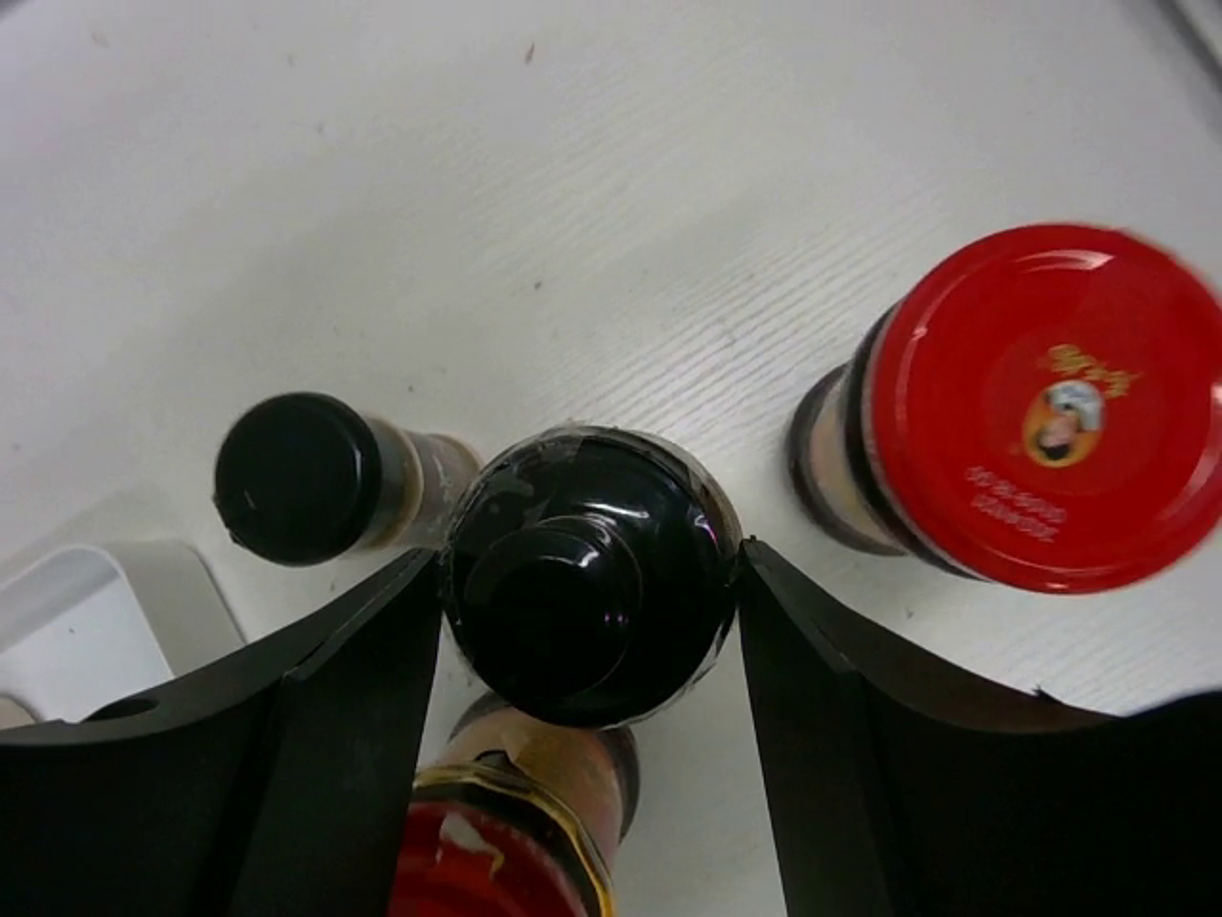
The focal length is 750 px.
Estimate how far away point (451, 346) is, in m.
0.279
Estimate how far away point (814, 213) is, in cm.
27.0
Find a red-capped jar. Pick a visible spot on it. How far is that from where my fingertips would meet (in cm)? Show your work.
Where the fingertips would meet: pixel (588, 562), depth ≈ 14.9 cm
Red-capped jar: pixel (1016, 430), depth ≈ 13.0 cm
Ahead = object depth - fingertip depth = 13.0 - 14.9 = -1.9 cm
Right of the fingertips ≈ 7.5 cm
Down from the fingertips ≈ -2.5 cm
Straight-line distance = sqrt(ahead^2 + right^2 + down^2) = sqrt((-1.9)^2 + 7.5^2 + (-2.5)^2) = 8.1 cm
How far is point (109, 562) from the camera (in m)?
0.242
